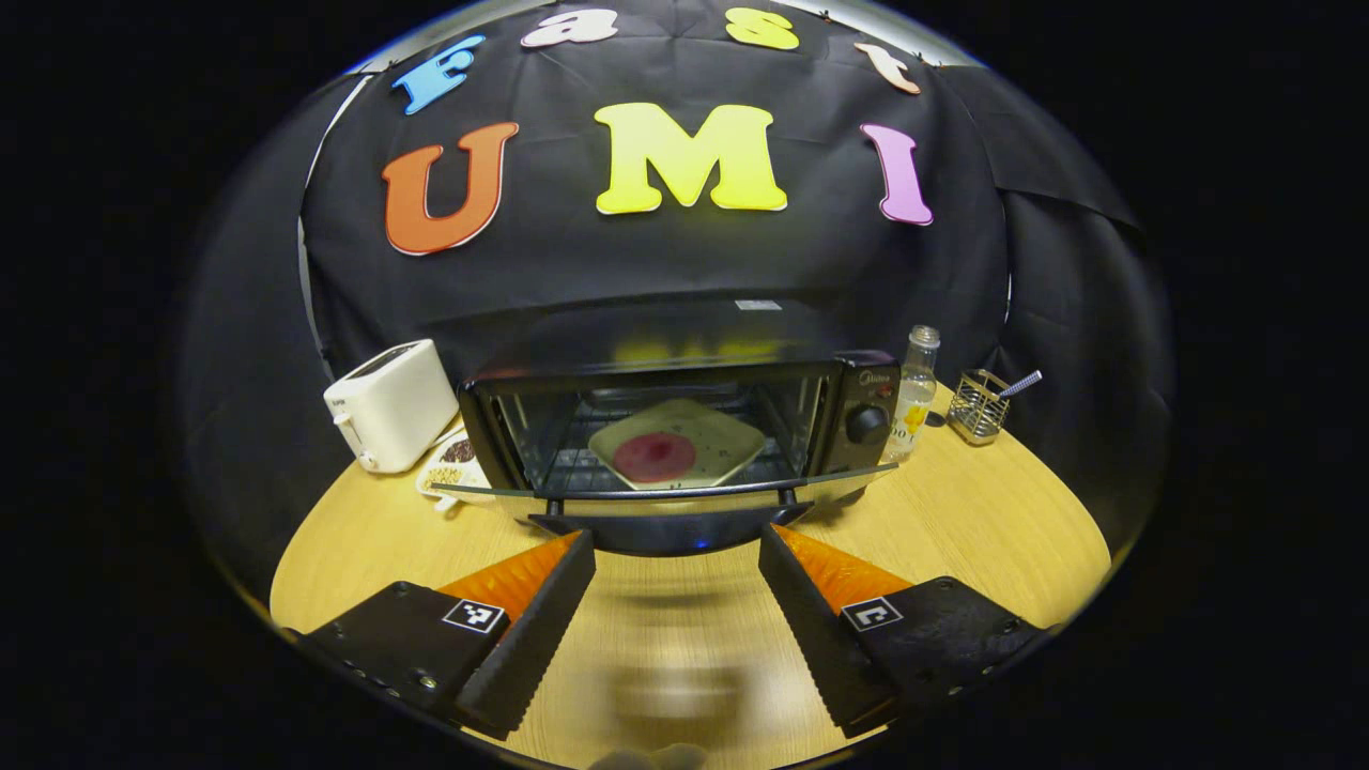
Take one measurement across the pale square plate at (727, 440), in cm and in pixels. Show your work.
True span ~ 17.7 cm
Edges: (588, 447), (766, 439)
Span in the image = sqrt((766 - 588)**2 + (447 - 439)**2) = 178 px
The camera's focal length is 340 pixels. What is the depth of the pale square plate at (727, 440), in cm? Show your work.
Distance from the camera = focal length * true span / span in the image = 340 * 17.7 / 178 = 33.8 cm
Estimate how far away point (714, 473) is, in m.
0.294
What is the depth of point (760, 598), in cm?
22.4
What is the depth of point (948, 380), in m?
0.668
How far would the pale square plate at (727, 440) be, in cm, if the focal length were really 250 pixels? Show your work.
Distance from the camera = focal length * true span / span in the image = 250 * 17.7 / 178 = 24.9 cm
